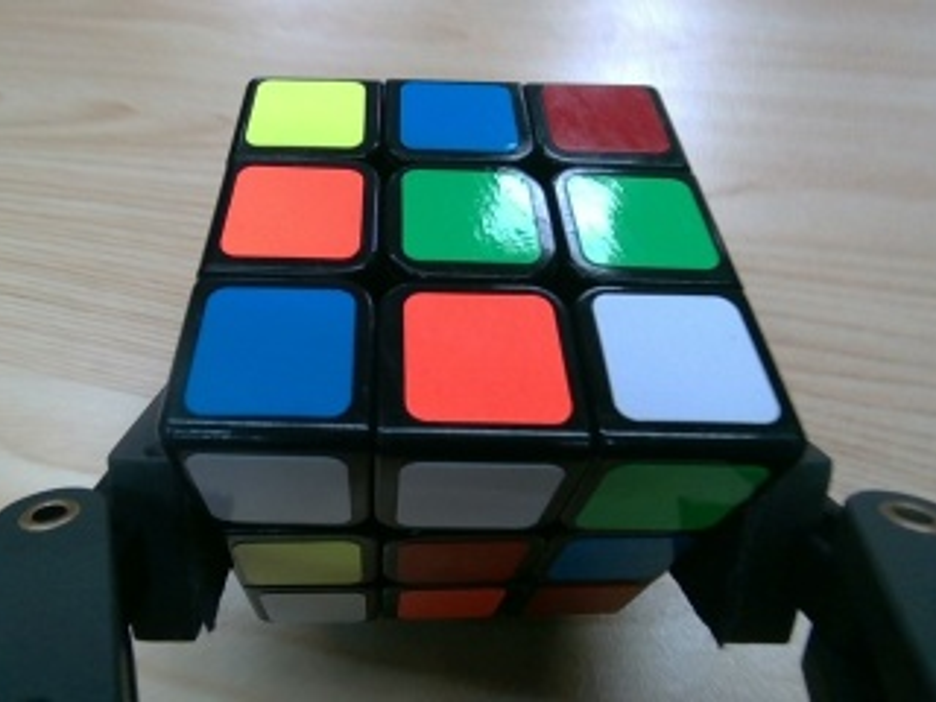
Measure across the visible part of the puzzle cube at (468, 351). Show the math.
Real size ~ 5.7 cm
Edges: (176, 351), (767, 351)
Size in pixels = 767 - 176 = 591 px
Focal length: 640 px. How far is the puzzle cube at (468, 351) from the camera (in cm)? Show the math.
Distance = focal length * real size / size in pixels = 640 * 5.7 / 591 = 6.2 cm
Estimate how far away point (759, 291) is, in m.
0.14
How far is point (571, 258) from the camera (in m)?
0.07
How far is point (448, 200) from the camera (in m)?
0.07
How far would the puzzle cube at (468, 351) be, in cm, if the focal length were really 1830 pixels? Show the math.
Distance = focal length * real size / size in pixels = 1830 * 5.7 / 591 = 17.6 cm
